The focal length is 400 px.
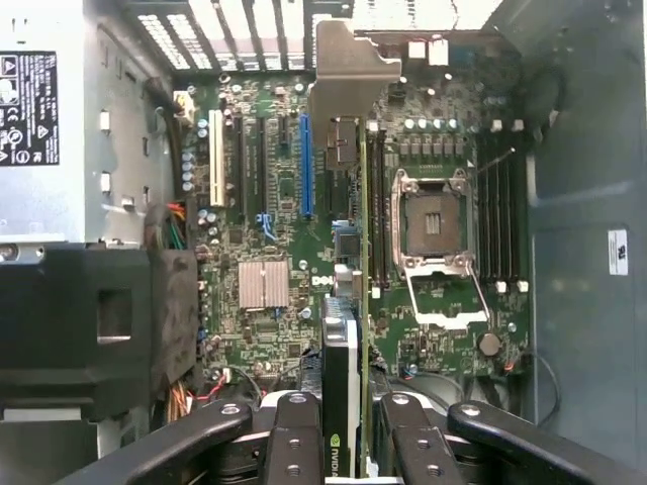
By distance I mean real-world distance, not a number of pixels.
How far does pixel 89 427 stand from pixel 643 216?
0.354m

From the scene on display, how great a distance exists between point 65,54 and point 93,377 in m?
0.183

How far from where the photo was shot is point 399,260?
367 mm

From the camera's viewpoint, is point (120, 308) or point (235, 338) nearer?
point (120, 308)

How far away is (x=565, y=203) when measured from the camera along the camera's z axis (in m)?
0.321

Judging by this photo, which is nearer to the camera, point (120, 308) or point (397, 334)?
point (120, 308)

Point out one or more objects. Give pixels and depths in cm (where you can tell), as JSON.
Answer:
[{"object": "open CPU socket", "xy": [434, 228], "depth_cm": 37.1}, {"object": "gpu", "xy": [344, 111]}]

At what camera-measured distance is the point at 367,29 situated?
0.335m

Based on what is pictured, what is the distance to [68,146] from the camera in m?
0.221

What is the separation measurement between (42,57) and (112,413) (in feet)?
0.682

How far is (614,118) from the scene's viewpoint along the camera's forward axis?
26.4cm

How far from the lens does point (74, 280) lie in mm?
217

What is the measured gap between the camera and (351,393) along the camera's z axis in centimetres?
12.2

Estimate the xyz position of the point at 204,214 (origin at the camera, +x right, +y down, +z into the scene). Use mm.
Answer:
(-107, -29, 360)

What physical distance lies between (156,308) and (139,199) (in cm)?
8.8

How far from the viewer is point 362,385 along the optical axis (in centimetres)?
12.7

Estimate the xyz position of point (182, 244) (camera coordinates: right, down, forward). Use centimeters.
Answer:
(-12.0, -0.3, 33.9)

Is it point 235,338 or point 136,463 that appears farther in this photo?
point 235,338
